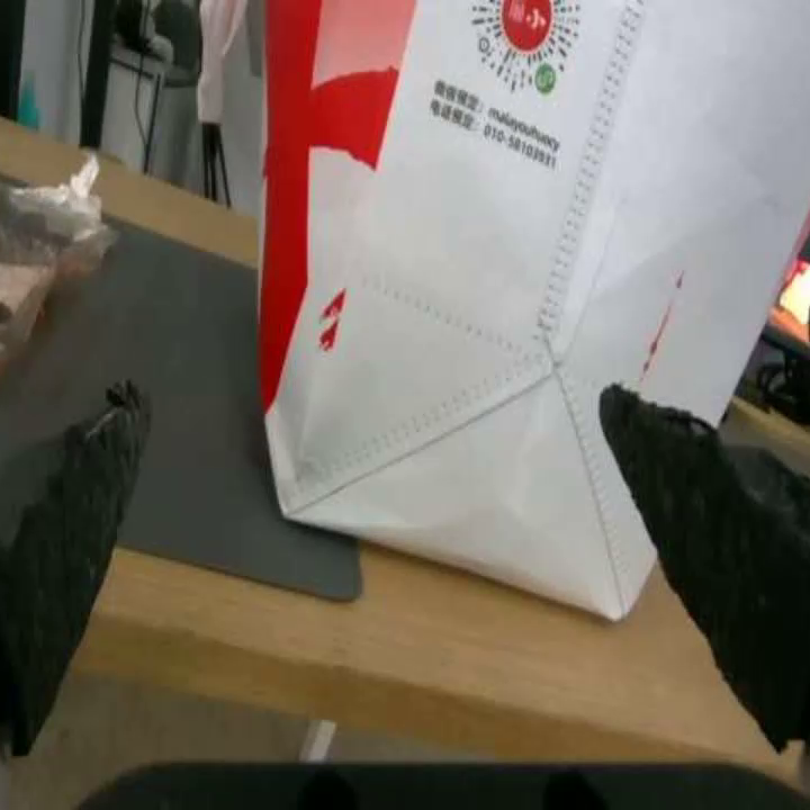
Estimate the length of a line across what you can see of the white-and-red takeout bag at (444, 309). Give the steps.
Real span: about 24.8 cm
Edge pixels: (261, 309), (767, 309)
Apparent span = 767 - 261 = 506 px
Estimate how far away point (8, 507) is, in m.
0.08
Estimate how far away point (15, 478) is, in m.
0.09
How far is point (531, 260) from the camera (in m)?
0.24
